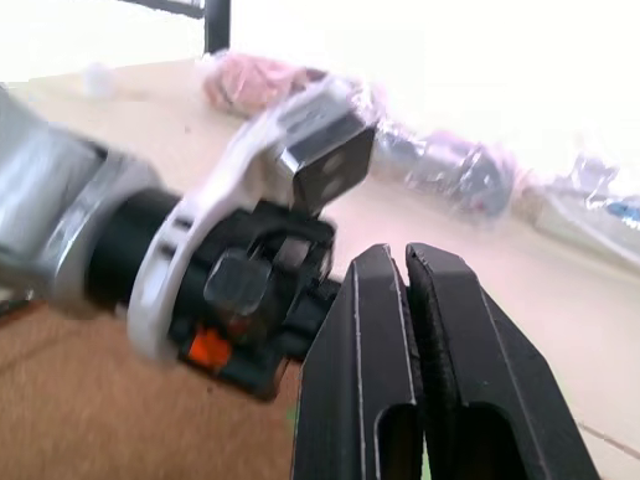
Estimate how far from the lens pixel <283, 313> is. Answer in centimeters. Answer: around 15.1 centimeters
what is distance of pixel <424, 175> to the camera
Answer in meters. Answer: around 0.503 meters
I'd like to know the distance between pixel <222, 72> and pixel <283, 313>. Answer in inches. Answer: around 21.2 inches
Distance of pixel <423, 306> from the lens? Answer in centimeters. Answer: around 7.4 centimeters
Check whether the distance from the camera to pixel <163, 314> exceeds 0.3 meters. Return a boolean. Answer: false
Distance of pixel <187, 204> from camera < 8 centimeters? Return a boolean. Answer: false
